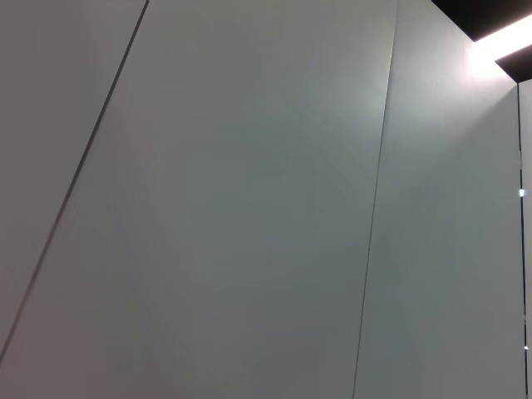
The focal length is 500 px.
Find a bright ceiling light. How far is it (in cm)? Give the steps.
Position in the image: (510, 39)
Endpoints: (501, 30), (511, 52)
Size in pixels = √((511 − 501)² + (52 − 30)²) = 24 px
True size ≈ 11.0 cm
Depth = focal length × true size / size in pixels = 500 × 11.0 / 24 = 229.2 cm
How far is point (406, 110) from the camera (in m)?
0.84
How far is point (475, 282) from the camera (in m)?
0.88
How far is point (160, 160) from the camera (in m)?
0.53
